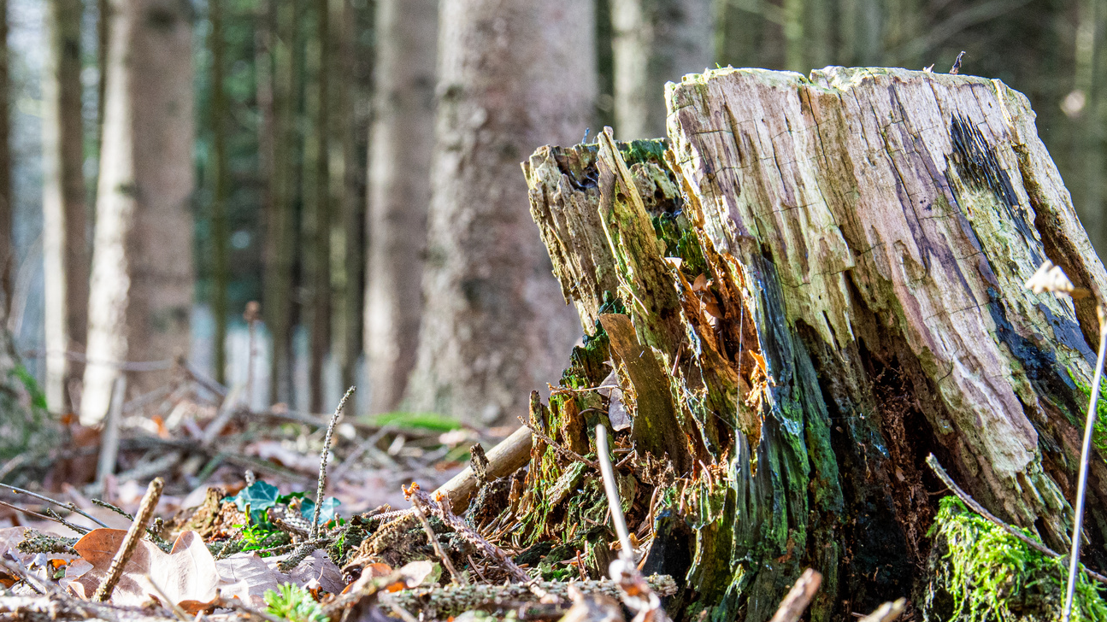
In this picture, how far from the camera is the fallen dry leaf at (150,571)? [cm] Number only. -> 61.5
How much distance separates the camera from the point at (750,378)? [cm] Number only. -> 62.6
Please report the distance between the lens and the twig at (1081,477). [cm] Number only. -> 54.7
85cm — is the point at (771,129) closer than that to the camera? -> yes
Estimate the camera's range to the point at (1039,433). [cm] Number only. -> 61.6
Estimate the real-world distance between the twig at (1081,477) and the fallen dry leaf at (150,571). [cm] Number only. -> 51.0
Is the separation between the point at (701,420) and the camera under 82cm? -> yes
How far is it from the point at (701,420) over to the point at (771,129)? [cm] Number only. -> 17.4
